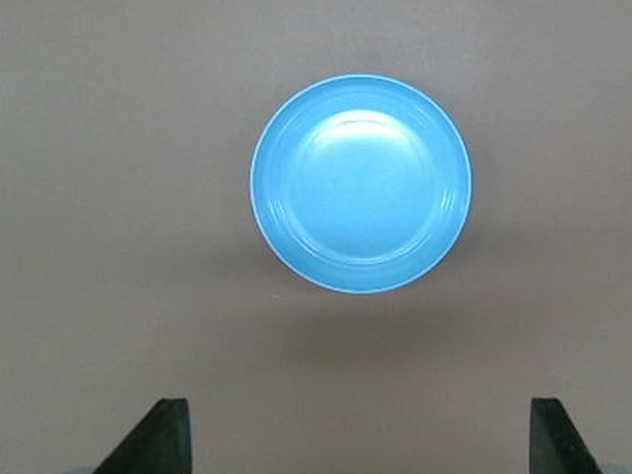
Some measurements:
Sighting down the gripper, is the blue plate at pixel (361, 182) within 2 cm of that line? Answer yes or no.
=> no
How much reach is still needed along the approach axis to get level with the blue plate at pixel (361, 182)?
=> around 14.9 in
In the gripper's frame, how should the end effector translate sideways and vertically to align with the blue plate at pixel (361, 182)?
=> left: 1.0 in, up: 1.5 in
